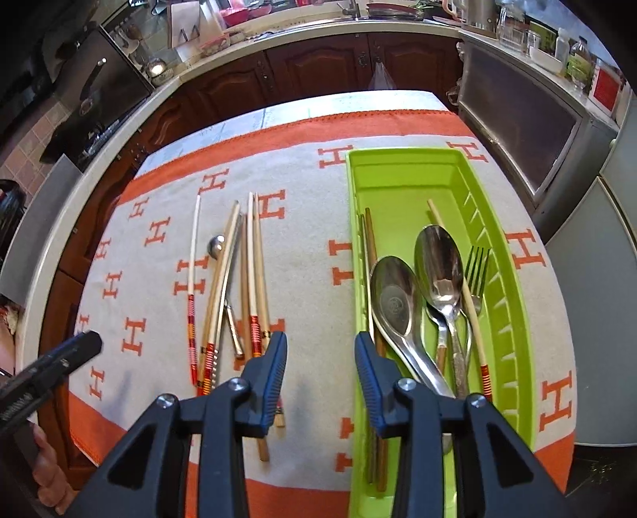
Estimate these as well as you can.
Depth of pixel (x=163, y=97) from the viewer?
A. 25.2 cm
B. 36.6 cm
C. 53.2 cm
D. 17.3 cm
C. 53.2 cm

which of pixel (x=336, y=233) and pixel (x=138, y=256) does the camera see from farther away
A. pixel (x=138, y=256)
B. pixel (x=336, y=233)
A. pixel (x=138, y=256)

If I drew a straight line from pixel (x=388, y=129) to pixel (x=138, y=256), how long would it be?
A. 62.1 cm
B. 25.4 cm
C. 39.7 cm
C. 39.7 cm

